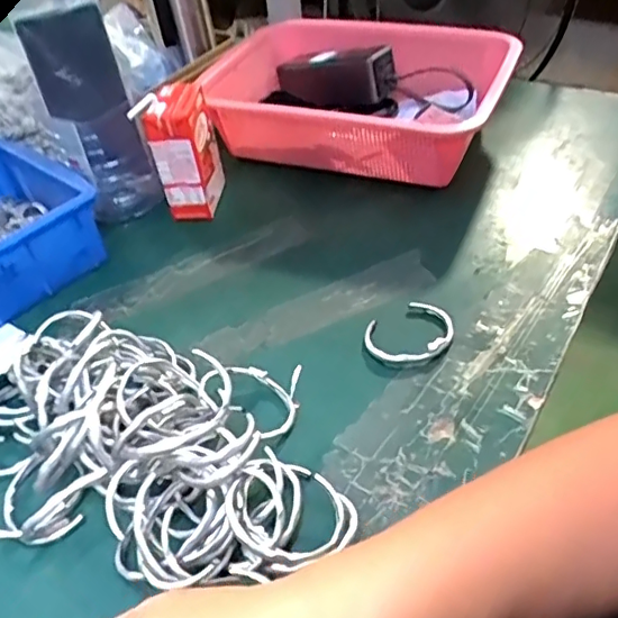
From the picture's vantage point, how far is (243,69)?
2.327 ft

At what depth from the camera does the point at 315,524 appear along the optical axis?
368 mm

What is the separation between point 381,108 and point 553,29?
0.236m

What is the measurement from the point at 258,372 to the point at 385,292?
5.09 inches

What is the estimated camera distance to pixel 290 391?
440 millimetres

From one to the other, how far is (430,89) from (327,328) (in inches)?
13.12

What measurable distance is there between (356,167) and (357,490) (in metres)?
0.328

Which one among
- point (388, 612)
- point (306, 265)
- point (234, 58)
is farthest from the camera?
point (234, 58)

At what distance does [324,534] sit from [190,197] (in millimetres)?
338

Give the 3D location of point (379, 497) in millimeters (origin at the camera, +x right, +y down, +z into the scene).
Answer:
(42, 113, 377)

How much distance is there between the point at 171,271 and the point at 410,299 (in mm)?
209

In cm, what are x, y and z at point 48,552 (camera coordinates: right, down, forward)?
(-15.4, 14.4, 37.2)

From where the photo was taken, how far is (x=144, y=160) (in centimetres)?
60.0

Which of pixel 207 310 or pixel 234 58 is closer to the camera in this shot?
pixel 207 310

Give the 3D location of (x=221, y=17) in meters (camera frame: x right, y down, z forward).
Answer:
(-0.280, -0.938, 2.024)

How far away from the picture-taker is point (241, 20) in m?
1.951

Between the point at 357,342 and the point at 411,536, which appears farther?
the point at 357,342

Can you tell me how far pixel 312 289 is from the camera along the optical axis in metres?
0.520

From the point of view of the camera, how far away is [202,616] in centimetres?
25.0

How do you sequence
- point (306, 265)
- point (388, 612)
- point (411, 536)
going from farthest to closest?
point (306, 265) → point (411, 536) → point (388, 612)

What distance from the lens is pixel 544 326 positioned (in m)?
0.461

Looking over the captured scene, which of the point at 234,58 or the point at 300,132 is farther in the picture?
the point at 234,58

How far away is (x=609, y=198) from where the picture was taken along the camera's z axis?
1.781ft
